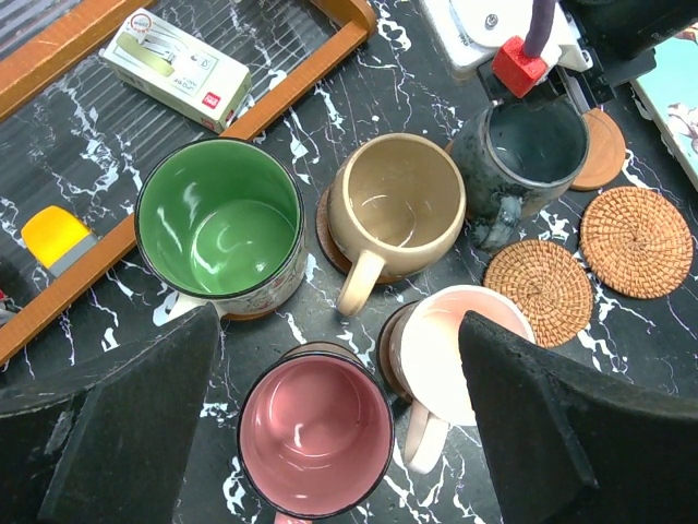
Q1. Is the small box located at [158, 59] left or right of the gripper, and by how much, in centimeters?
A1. left: 15.5 centimeters

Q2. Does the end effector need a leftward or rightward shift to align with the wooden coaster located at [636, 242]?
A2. right

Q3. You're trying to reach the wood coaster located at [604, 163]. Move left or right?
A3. right

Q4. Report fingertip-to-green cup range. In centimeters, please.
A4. about 23.5 centimeters

